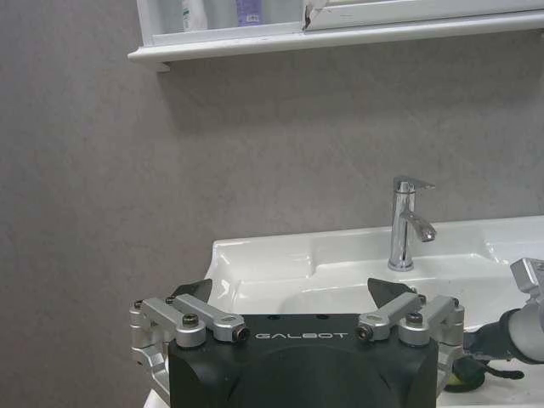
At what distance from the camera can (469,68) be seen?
65.8 centimetres

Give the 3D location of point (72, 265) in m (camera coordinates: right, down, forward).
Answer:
(-0.468, 0.133, 0.774)

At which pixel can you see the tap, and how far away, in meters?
(407, 221), 0.647 meters

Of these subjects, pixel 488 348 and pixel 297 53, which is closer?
pixel 488 348

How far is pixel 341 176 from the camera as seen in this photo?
0.713 meters

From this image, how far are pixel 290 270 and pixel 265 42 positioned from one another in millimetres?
432

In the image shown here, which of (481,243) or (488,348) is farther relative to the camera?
(481,243)

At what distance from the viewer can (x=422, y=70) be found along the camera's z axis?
660 mm

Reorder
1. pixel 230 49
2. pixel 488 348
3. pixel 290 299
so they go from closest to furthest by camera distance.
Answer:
pixel 488 348
pixel 230 49
pixel 290 299

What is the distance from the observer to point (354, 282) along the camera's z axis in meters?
0.663

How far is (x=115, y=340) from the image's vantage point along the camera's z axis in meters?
0.823

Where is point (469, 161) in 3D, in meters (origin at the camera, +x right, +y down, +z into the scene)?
(0.414, -0.100, 0.704)

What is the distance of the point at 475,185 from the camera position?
0.717 m

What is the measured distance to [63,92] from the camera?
678 mm

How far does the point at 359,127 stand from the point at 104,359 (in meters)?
0.830

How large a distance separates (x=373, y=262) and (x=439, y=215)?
18.0 cm

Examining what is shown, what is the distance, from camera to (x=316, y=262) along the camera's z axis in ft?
2.371

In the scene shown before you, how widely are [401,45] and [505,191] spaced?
38.5 cm
